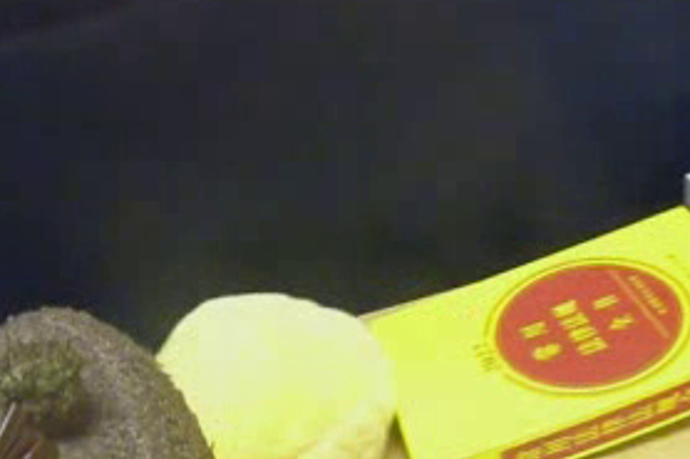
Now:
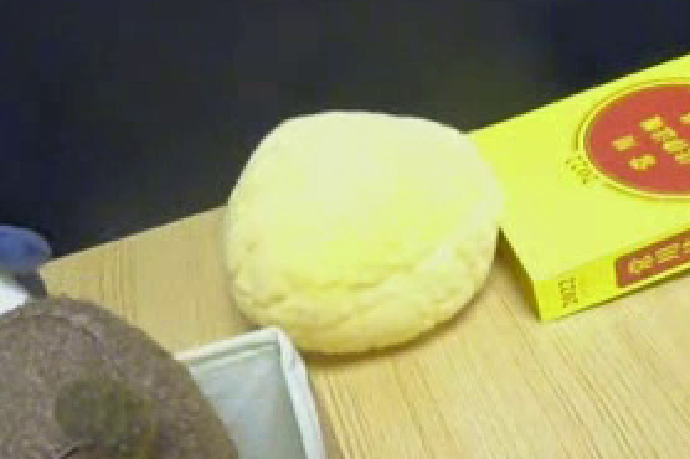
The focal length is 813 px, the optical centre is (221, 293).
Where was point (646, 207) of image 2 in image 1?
[541, 399]
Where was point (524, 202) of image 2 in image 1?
[418, 394]
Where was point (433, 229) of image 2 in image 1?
[321, 421]
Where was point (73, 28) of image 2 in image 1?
[26, 184]
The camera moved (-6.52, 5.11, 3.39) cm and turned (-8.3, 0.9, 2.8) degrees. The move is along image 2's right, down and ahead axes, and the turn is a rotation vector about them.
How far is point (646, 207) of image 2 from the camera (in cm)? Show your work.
Same point in image 1: (541, 399)
Lens distortion: too large to triangulate
Estimated depth: about 43.2 cm
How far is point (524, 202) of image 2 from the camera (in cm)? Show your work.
Same point in image 1: (418, 394)
Lens distortion: too large to triangulate
Estimated depth: about 47.8 cm
